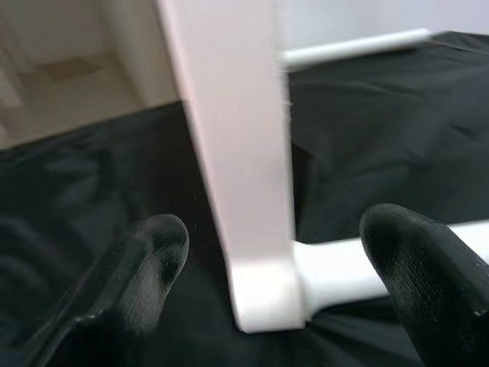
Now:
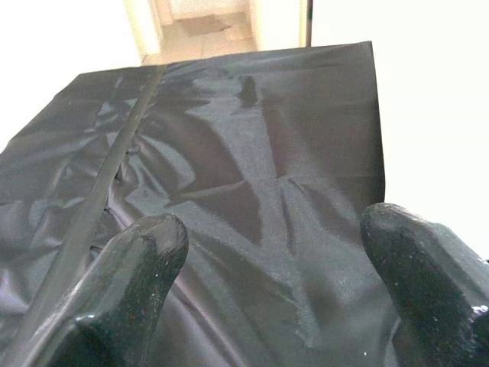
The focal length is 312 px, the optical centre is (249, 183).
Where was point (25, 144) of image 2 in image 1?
out of view
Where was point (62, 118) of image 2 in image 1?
out of view
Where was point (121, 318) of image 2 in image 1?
on the gripper
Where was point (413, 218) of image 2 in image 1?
on the gripper
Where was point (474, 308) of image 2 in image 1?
on the gripper
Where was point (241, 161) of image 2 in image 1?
hidden
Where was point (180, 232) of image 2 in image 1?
on the gripper
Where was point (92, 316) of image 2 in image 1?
on the gripper
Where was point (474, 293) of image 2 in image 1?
on the gripper
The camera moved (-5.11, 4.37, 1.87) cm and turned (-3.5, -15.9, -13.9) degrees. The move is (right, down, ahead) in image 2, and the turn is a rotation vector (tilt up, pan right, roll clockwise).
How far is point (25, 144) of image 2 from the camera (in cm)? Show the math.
Match in image 1: out of view, so can't triangulate
Depth by eye ≈ 28.4 cm
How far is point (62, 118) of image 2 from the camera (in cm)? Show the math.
Match in image 1: out of view, so can't triangulate
Depth by eye ≈ 31.8 cm
